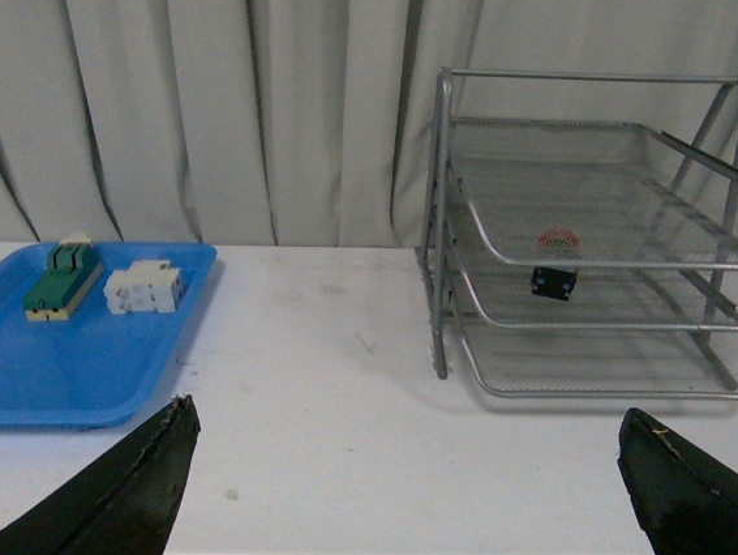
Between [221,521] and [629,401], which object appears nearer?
[221,521]

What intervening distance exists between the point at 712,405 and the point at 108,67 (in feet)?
2.41

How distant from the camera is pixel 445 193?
1.615 feet

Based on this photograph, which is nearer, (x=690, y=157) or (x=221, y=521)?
(x=221, y=521)

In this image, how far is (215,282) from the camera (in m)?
0.65

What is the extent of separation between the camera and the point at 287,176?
26.52 inches

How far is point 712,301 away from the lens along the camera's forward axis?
521mm

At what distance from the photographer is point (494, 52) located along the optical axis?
1.985 ft

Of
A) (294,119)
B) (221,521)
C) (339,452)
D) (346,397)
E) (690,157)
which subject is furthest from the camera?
(294,119)

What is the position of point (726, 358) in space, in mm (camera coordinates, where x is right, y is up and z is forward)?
(368, -83, 539)

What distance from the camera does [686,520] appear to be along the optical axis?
8.1cm

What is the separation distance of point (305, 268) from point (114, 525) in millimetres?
628

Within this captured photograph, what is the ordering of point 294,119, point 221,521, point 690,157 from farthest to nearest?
1. point 294,119
2. point 690,157
3. point 221,521

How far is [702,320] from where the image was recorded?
535 millimetres

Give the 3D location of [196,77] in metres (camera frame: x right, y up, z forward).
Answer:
(-0.201, 0.232, 0.604)

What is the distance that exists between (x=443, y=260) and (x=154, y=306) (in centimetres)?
33.5

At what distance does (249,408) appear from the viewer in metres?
0.46

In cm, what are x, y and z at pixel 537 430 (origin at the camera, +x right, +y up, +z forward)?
(14.6, -13.2, 45.1)

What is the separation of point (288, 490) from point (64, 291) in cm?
37.1

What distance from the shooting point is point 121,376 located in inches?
19.68

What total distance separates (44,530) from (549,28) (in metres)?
0.66

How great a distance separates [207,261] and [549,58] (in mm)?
475

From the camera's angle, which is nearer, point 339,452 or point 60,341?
point 339,452
